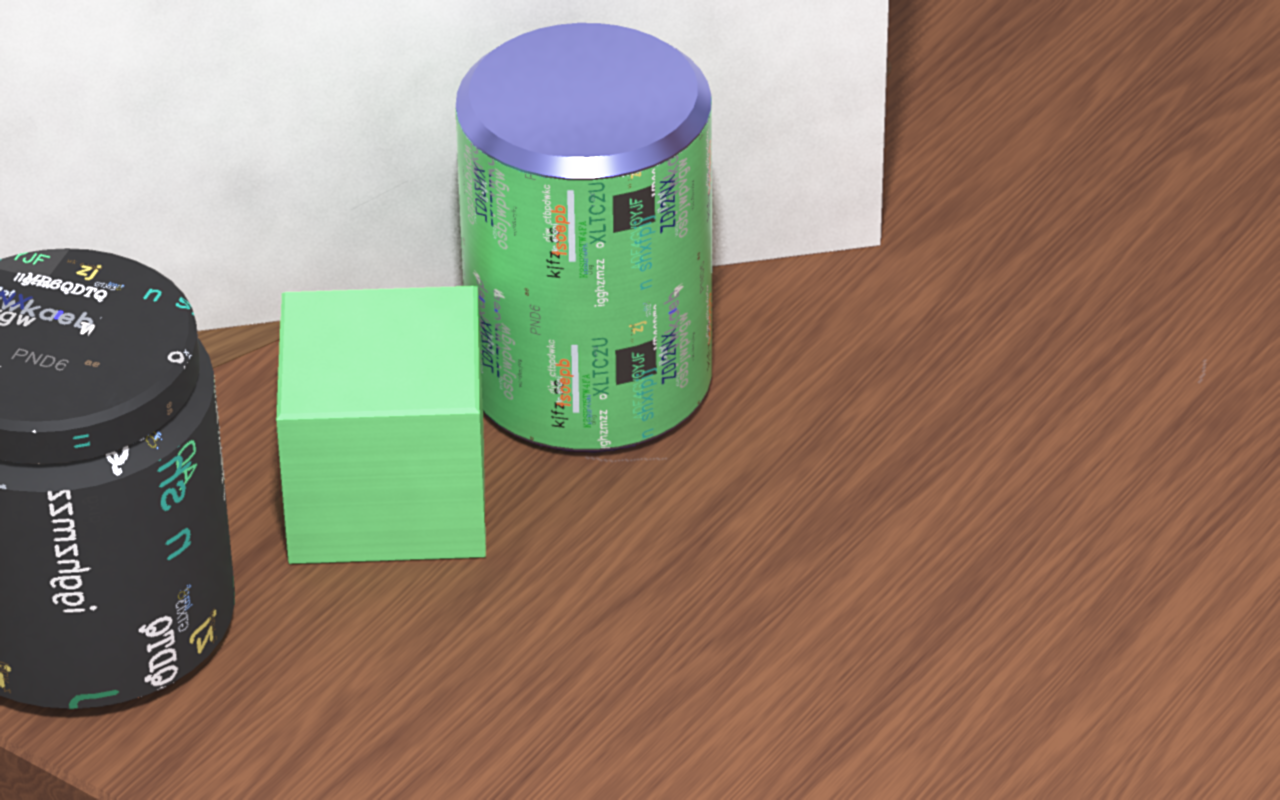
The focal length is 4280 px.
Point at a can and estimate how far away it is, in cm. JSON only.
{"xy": [588, 233], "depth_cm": 122.0}
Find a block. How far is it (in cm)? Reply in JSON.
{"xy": [381, 424], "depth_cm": 120.9}
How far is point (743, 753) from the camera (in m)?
1.182
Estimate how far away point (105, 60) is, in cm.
125.4
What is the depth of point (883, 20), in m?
1.297
